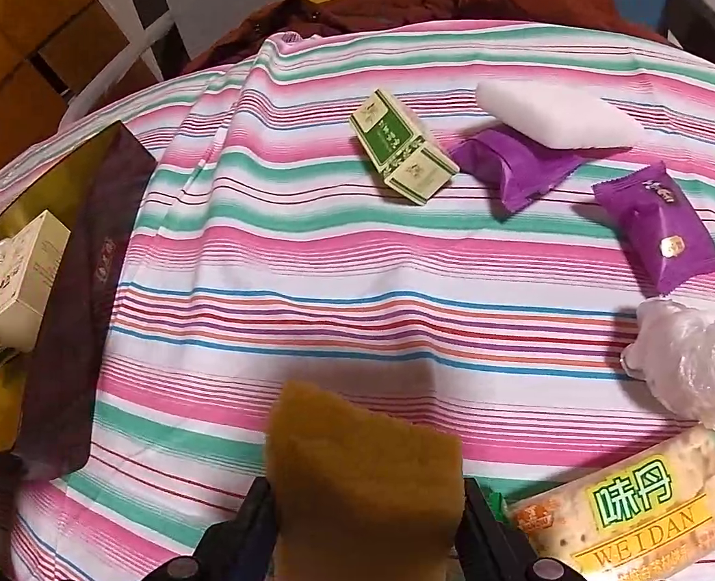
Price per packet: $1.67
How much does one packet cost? $1.67
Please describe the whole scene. A gripper holds a yellowish-brown block over a cloth with pink, green, blue and white stripes. Further back are a small green-and-cream box, two purple packets and a white block, with a clear plastic bundle and a packet marked WEIDAN on the right. A dark open container with a cream box inside sits on the left.
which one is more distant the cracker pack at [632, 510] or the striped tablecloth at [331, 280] The striped tablecloth
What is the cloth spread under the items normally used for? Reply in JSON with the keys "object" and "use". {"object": "tablecloth", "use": "covering and protecting a table"}
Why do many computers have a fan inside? The fan moves air over the parts to stop them from overheating.
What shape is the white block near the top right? A flat rectangular slab
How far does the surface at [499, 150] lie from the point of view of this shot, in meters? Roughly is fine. 0.20 m
